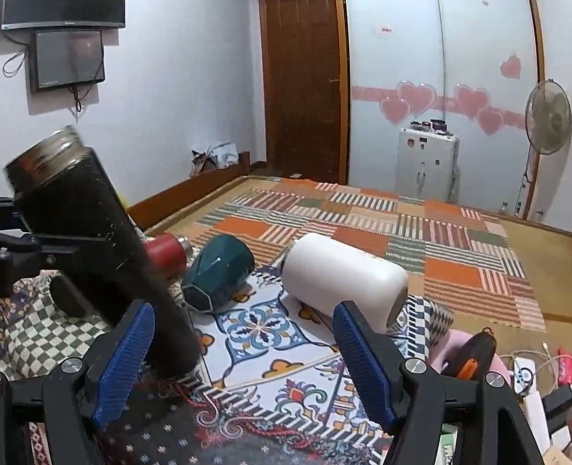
Is the patterned cloth at pixel (264, 337) less than 0.13 metres out from the lens? (Y/N) N
What's the distance to pixel (259, 65) from the camera position, in metres? Answer in a sentence. It's about 2.7 metres away.
Can you tell how far pixel (183, 34) is from the camera, in metres? Tell me briefly. Roughly 1.7 metres.
Camera-to-pixel (190, 1) range, in metres? Tell me briefly. Roughly 1.6 metres.
At what distance from the camera does pixel (306, 158) appear, in metres? Tell me briefly. Maybe 2.9 metres.
Okay, how far behind pixel (337, 358) does pixel (184, 89) sit, in metres? Tell me briefly. Just about 1.6 metres.
From pixel (306, 158), how far is the patterned cloth at pixel (264, 337), in metres? Tell me briefly. About 2.7 metres apart.
Any idea how far pixel (363, 12) is from pixel (190, 1), in metres? Tell me briefly. Looks like 1.3 metres.
